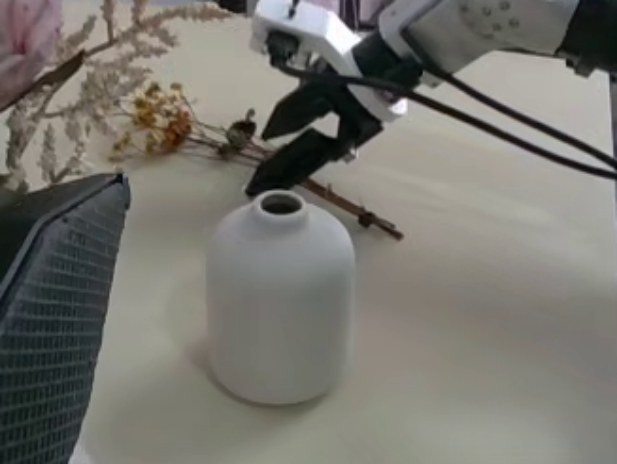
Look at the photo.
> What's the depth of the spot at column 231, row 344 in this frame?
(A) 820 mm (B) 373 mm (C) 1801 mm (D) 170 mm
(B)
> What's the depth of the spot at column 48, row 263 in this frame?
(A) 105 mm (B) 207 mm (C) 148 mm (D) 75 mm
(D)
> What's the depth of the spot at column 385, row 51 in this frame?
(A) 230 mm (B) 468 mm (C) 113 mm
(B)
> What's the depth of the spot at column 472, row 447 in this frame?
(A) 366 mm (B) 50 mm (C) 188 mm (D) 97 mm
(A)
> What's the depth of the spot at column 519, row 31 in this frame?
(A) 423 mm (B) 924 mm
(A)
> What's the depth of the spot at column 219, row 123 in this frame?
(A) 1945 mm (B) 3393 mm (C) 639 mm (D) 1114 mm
(C)
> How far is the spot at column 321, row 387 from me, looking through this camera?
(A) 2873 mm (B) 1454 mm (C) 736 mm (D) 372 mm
(D)
